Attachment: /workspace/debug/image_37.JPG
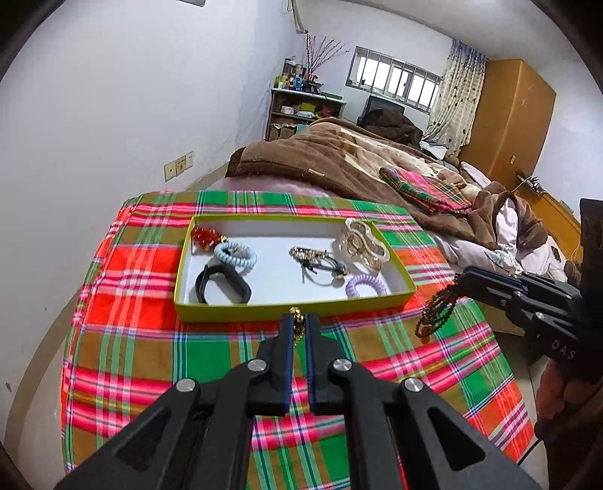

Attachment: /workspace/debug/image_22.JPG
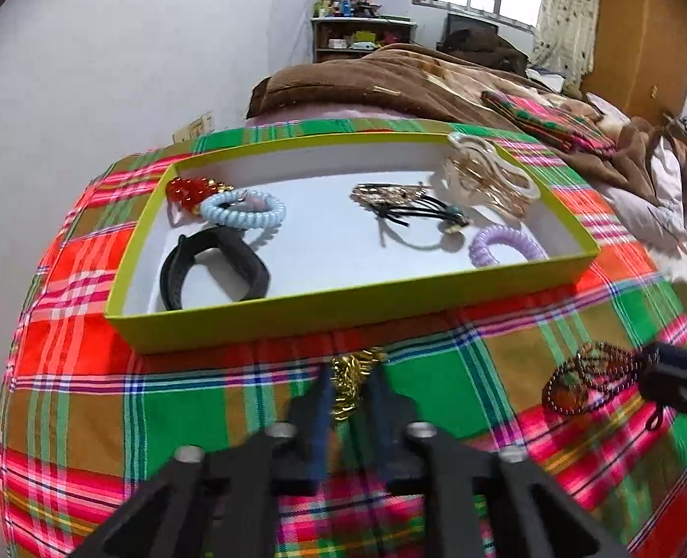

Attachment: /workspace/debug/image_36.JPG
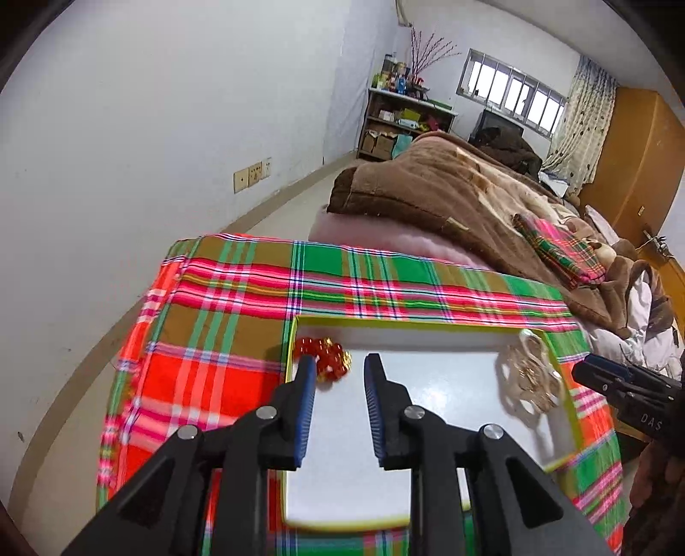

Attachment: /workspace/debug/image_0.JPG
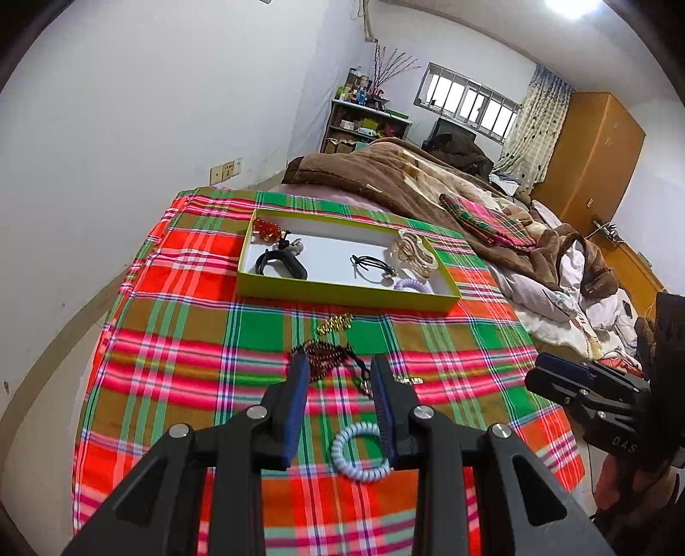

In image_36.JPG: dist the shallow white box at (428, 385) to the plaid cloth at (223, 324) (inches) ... 7.3
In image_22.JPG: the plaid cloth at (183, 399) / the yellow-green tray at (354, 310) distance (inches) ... 3.4
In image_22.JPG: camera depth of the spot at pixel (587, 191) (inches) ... 10.1
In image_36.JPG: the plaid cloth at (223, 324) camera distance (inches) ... 8.5
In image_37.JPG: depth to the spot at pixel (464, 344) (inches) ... 9.8
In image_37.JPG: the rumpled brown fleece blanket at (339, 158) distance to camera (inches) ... 26.8
